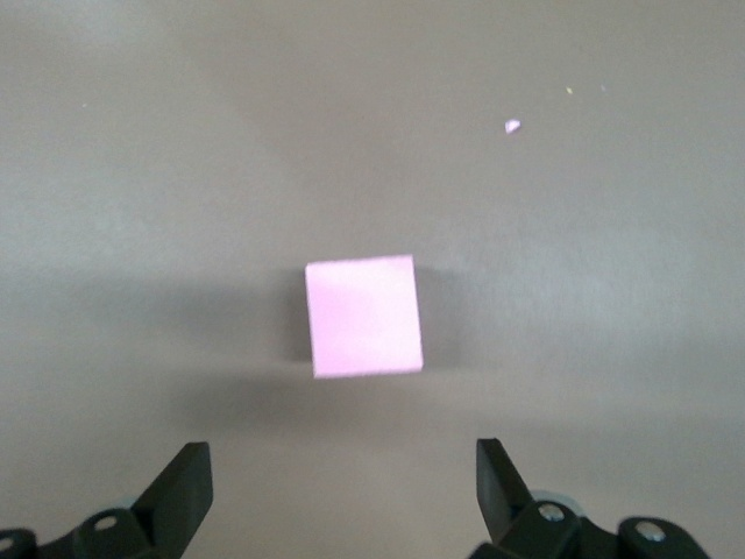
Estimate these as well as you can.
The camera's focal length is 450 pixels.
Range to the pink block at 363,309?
Somewhere near 25.4 centimetres.
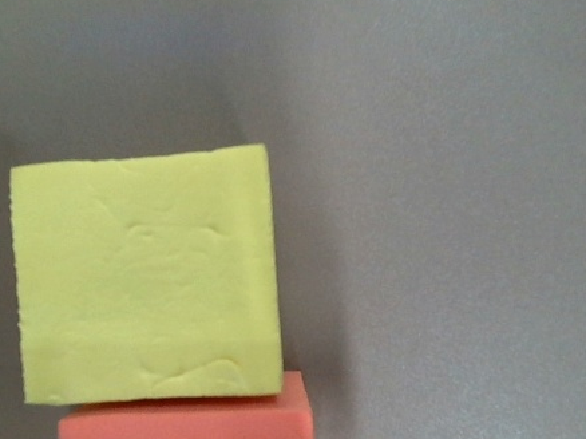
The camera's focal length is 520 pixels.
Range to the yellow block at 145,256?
Somewhere near 12.4 centimetres.
